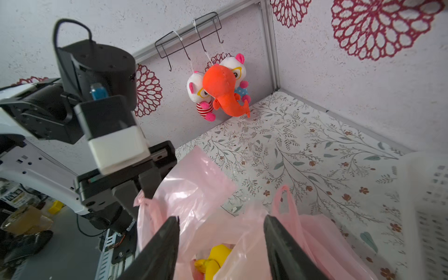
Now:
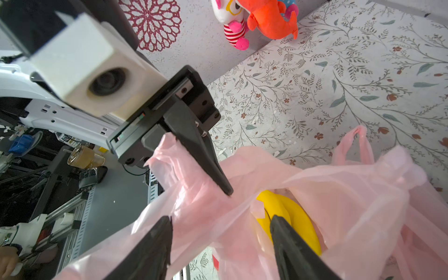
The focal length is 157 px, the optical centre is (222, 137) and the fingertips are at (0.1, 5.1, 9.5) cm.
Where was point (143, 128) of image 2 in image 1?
[116, 180]
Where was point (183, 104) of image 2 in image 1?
[156, 169]
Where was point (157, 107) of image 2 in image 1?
[135, 165]
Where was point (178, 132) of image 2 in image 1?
[147, 191]
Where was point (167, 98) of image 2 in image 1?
[146, 160]
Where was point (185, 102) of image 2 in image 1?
[157, 165]
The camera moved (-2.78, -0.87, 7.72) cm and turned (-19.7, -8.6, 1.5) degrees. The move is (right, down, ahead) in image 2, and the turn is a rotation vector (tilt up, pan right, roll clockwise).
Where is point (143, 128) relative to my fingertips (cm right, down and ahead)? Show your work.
Same point in image 1: (116, 180)
Lens distortion: small
With the camera's turn undone = (116, 180) rotated by (19.7, 8.6, -1.5) degrees = (151, 126)
Shift in x = 151 - 143 = 8 px, too small to triangulate
Depth ≈ 13.3 cm
Right of the camera = (x - centre x) × depth / focal length = (143 - 222) × 13.3 / 157 = -6.7 cm
Down from the camera = (y - centre y) × depth / focal length = (128 - 137) × 13.3 / 157 = -0.8 cm
Offset = (right, down, depth) - fingertips = (-6.7, -0.8, 13.3) - (0.1, 5.1, 9.5) = (-6.8, -5.9, 3.8) cm
Between the fingers? no
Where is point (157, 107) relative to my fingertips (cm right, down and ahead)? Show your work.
Same point in image 1: (135, 165)
Lens distortion: small
With the camera's turn undone = (135, 165) rotated by (19.7, 8.6, -1.5) degrees = (164, 112)
Shift in x = 164 - 157 = 7 px, too small to triangulate
Depth ≈ 13.6 cm
Right of the camera ≈ -5.6 cm
Down from the camera ≈ -2.4 cm
Offset = (right, down, depth) - fingertips = (-5.6, -2.4, 13.6) - (0.1, 5.1, 9.5) = (-5.7, -7.5, 4.1) cm
Between the fingers? no
